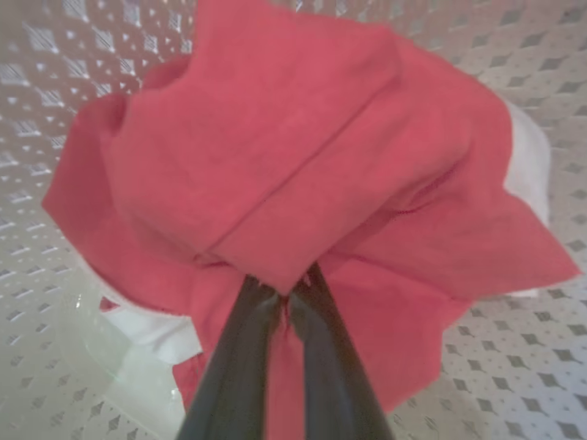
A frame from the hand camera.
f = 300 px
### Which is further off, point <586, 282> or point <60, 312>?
point <60, 312>

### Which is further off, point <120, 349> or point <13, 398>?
point <120, 349>

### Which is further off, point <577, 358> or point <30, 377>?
point <30, 377>

